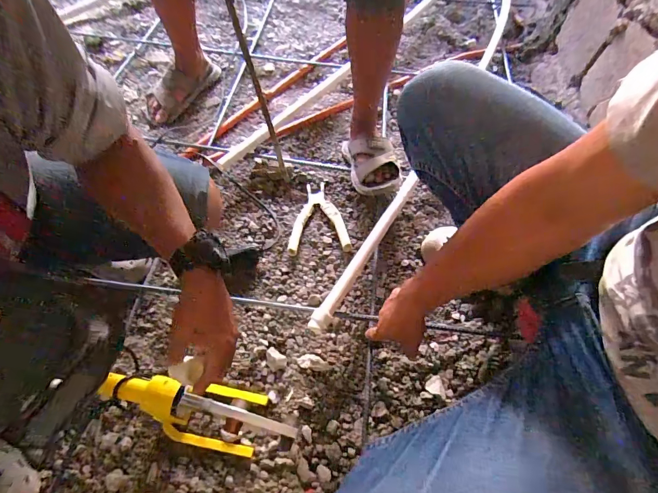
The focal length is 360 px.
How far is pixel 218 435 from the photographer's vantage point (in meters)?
0.607

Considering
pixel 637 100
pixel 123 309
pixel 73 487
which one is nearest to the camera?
pixel 637 100

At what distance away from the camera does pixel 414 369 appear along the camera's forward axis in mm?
664

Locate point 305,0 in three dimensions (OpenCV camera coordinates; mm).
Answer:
(-81, -867, 1275)

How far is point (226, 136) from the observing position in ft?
3.075

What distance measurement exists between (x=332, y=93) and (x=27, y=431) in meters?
0.996

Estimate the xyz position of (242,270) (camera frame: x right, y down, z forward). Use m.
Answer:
(-0.183, 0.051, 0.765)

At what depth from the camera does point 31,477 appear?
56.0 cm

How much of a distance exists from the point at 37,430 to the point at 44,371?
92 millimetres

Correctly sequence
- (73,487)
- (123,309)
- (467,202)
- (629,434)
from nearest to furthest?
(629,434) < (467,202) < (73,487) < (123,309)

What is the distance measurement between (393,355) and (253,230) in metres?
0.402

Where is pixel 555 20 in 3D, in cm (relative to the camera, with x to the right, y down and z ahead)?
(69.2, -69.2, 110.8)

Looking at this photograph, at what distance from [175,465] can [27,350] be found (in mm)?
319

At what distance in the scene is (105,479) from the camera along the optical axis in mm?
568

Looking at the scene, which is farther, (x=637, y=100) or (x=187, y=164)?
(x=187, y=164)

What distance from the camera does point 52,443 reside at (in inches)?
23.24

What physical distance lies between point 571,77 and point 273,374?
1.089 meters

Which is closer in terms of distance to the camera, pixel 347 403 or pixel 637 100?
pixel 637 100

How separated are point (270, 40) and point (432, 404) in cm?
112.7

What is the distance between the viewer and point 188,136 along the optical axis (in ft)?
3.081

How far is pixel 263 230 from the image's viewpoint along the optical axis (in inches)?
32.26

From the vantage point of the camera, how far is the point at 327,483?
56.9 centimetres
